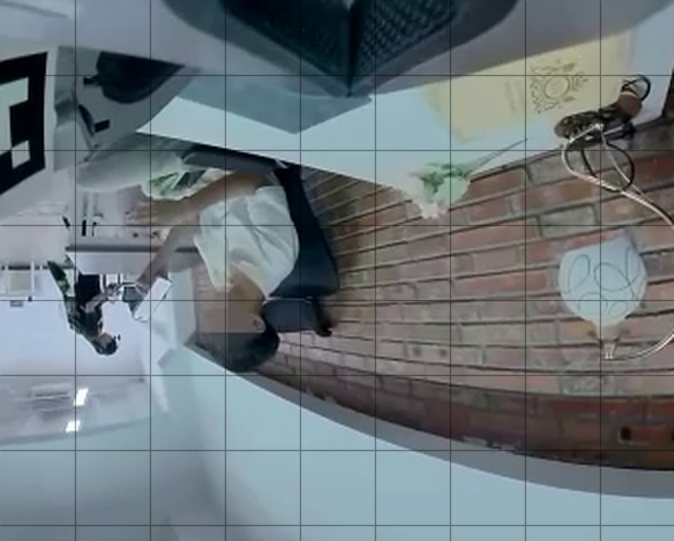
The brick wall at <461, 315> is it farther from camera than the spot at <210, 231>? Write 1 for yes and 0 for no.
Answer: 0
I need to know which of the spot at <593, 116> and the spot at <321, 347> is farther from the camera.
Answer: the spot at <321, 347>
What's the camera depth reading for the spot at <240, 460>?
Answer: 1.749 metres
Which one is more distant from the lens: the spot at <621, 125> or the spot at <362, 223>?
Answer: the spot at <362, 223>
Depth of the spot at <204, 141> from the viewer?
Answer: 0.416 metres
